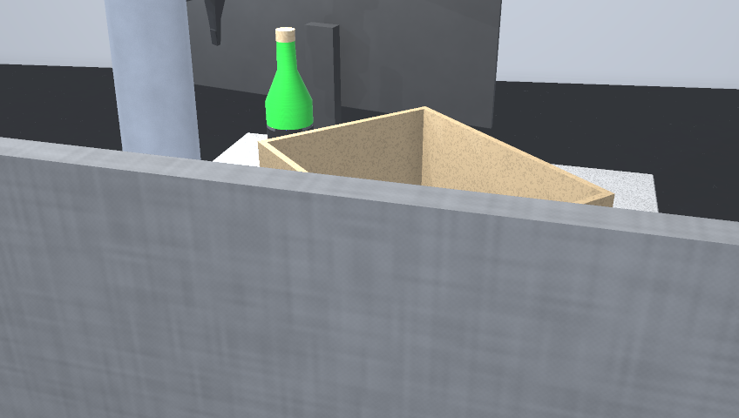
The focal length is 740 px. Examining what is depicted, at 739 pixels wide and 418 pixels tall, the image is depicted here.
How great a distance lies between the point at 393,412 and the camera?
1.147 ft

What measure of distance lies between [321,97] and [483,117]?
0.957ft

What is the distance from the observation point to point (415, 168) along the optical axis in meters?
1.240

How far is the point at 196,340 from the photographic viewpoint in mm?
365

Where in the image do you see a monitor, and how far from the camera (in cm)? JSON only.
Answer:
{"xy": [359, 53], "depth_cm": 126.9}

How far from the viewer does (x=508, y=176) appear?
105.9 cm

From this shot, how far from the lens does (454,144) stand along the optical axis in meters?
1.153

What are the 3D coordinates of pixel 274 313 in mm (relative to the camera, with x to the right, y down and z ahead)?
(-45, 49, 344)

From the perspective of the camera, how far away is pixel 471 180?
3.733 ft

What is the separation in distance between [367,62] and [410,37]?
94 mm

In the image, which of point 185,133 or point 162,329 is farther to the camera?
point 185,133

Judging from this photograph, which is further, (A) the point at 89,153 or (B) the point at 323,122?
(B) the point at 323,122

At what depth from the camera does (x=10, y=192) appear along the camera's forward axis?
357mm

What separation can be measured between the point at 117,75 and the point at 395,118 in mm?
573

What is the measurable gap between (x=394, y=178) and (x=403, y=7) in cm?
28.0

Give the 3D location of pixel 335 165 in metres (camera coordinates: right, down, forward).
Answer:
(-0.052, -0.067, 1.150)

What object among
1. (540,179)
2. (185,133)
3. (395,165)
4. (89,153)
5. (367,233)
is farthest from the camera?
(395,165)

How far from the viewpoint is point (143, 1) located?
0.644 meters
